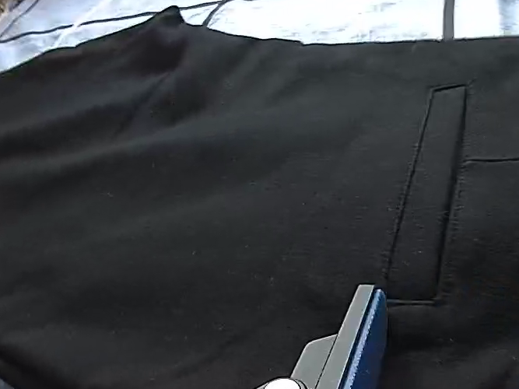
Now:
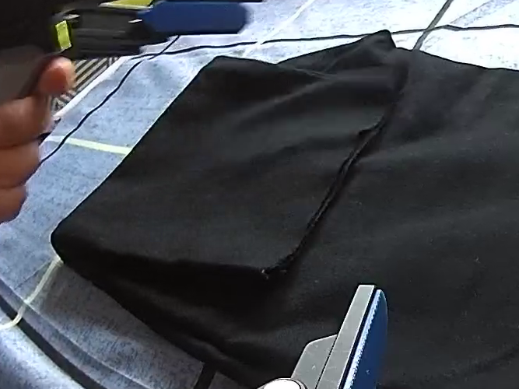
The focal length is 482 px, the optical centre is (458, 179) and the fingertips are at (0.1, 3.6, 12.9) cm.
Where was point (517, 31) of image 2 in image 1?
out of view
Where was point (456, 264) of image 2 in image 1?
[175, 259]
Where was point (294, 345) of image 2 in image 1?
[49, 346]
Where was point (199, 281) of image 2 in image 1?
out of view
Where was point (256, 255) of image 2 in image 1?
[26, 253]
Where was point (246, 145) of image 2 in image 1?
[32, 136]
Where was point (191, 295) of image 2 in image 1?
out of view
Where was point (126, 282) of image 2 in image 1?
out of view
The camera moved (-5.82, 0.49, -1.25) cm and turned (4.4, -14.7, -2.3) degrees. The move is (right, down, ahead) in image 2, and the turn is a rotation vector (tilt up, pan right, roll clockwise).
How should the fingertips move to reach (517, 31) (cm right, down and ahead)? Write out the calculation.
Match in image 1: out of view, so can't triangulate
Depth by eye ≈ 33.3 cm
Right of the camera ≈ 4.2 cm
Down from the camera ≈ -10.6 cm
From the fingertips = (right, down, depth) - fingertips = (4.2, -10.6, 33.3) - (0.1, 3.6, 12.9) = (4.1, -14.2, 20.4) cm
Would closing now pinch that exact spot? no
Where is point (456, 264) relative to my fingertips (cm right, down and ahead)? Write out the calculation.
Match in image 1: (175, 259)
Lens distortion: too large to triangulate
Depth by eye ≈ 17.4 cm
Right of the camera = (x - centre x) × depth / focal length = (456 - 458) × 17.4 / 482 = -0.1 cm
Down from the camera = (y - centre y) × depth / focal length = (264 - 179) × 17.4 / 482 = 3.1 cm
From the fingertips = (right, down, depth) - fingertips = (-0.1, 3.1, 17.4) - (0.1, 3.6, 12.9) = (-0.2, -0.5, 4.5) cm
Would closing now pinch that exact spot? no
